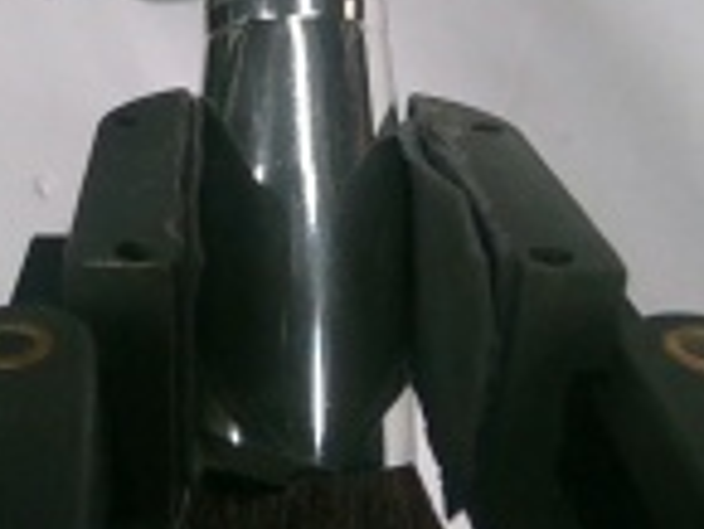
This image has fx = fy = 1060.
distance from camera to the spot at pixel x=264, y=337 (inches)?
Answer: 3.3 in
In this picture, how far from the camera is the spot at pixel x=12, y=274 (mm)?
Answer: 210 mm
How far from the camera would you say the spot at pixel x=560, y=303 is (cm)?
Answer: 7.0 cm
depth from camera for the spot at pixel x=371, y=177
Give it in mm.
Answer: 86 mm
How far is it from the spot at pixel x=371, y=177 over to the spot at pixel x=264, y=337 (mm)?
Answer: 15 mm
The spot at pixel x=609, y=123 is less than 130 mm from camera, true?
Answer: no
